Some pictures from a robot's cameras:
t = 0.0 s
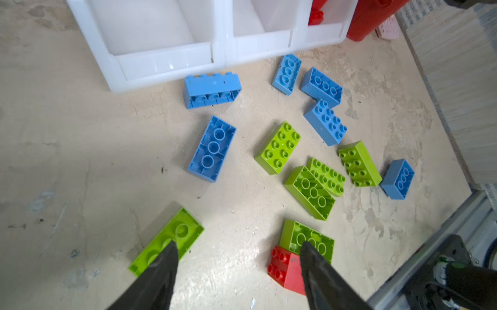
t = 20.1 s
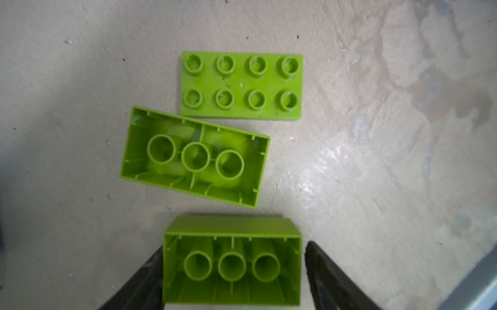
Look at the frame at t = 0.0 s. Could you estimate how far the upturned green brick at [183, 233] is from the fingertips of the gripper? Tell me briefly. The distance separating the upturned green brick at [183, 233] from the fingertips is 100 mm.
